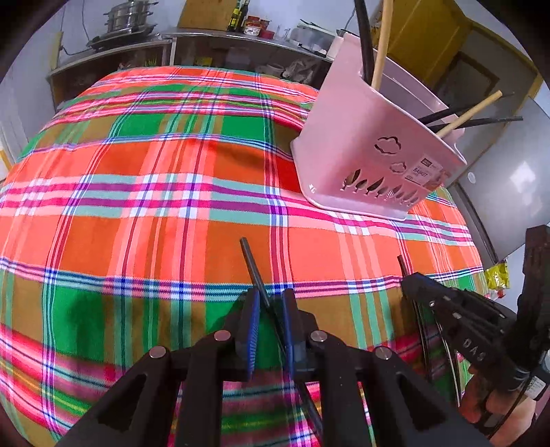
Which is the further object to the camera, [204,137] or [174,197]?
[204,137]

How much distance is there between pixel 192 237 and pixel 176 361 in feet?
0.268

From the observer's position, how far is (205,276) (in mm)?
121

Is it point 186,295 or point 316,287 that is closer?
point 186,295

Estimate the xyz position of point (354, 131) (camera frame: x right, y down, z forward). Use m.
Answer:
(0.055, -0.073, 0.122)

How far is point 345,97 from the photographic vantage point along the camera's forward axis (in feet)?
0.400

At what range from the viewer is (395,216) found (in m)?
0.210

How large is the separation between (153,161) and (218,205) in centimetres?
7.3

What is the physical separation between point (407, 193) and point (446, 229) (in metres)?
0.154

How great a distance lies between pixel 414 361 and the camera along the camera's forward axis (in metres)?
0.132

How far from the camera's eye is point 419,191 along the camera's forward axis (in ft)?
0.581

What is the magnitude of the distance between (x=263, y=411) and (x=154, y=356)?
7.4 centimetres

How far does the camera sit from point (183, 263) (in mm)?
120

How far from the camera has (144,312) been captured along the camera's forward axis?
99mm

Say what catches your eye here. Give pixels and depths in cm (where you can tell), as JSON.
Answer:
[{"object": "yellow packet", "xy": [496, 276]}, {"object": "pink utensil basket", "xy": [371, 151], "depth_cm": 13.1}, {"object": "plaid tablecloth", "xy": [154, 192], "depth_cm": 13.5}, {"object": "black chopstick", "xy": [252, 264], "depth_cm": 13.4}]

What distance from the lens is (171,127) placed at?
17.0cm

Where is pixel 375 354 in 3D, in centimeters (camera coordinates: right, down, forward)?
(3.9, 4.3, 6.5)

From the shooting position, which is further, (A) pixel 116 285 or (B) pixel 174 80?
(B) pixel 174 80
